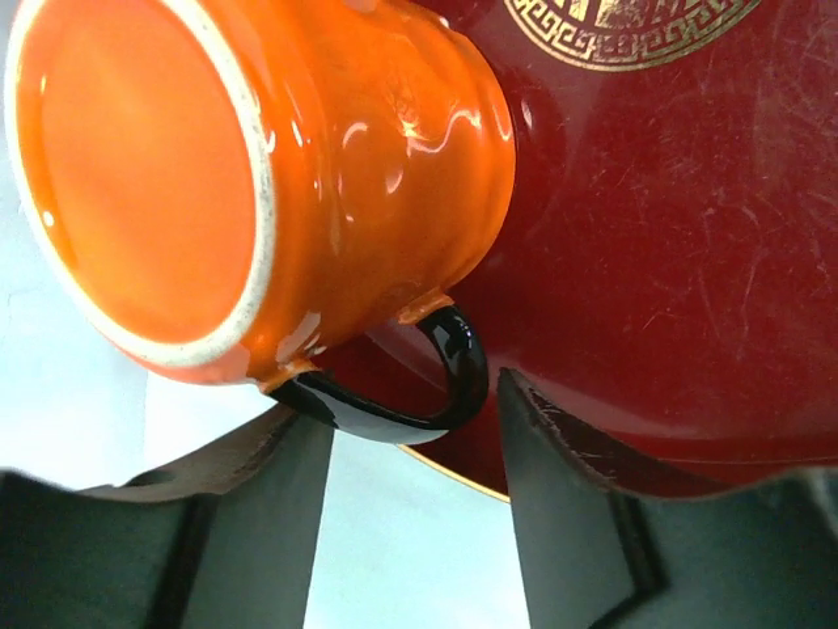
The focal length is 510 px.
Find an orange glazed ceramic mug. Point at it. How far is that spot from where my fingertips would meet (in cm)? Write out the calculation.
Where the fingertips would meet: pixel (417, 379), depth ≈ 14.9 cm
Orange glazed ceramic mug: pixel (263, 180), depth ≈ 8.1 cm
Ahead = object depth - fingertip depth = 8.1 - 14.9 = -6.8 cm
Right of the fingertips ≈ -2.3 cm
Down from the fingertips ≈ -4.0 cm
Total distance = √(ahead² + right² + down²) = √((-6.8)² + (-2.3)² + (-4.0)²) = 8.2 cm
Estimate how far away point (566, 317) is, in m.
0.15
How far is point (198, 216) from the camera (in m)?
0.09
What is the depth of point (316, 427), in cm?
11.5
